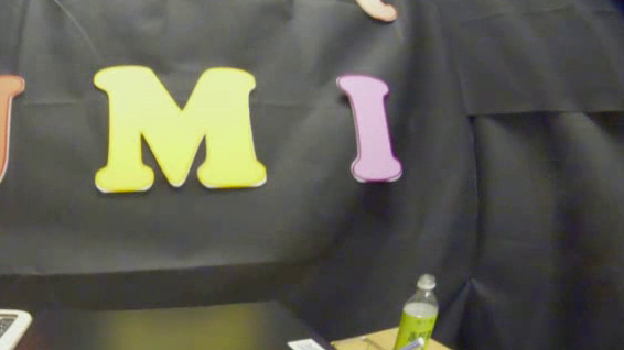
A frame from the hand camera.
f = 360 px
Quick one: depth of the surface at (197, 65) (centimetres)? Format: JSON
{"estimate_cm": 68.6}
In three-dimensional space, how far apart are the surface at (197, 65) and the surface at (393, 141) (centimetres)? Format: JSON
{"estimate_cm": 47.9}
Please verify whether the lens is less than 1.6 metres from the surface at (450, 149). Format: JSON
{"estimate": true}
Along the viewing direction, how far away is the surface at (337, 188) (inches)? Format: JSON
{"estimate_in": 29.6}
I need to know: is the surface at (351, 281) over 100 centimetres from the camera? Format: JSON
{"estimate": false}
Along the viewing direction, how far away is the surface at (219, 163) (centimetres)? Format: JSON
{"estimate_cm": 64.6}
